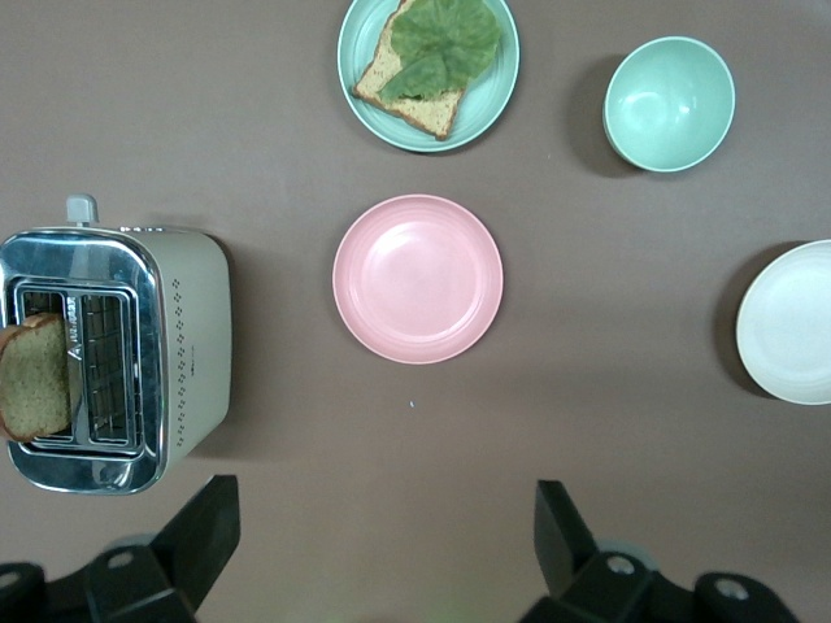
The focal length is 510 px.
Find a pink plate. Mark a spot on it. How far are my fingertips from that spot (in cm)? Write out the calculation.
Where the fingertips would meet: at (387, 507), depth ≈ 16.4 cm
Pink plate: at (418, 277), depth ≈ 60.8 cm
Forward = object depth − fingertip depth = 60.8 − 16.4 = 44.4 cm
Right of the fingertips ≈ 0.9 cm
Down from the fingertips ≈ -11.0 cm
Straight-line distance = √(forward² + right² + down²) = √(44.4² + 0.9² + (-11.0)²) = 45.8 cm
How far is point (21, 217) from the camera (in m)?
0.605
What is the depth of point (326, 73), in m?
0.572
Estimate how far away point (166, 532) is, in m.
0.117
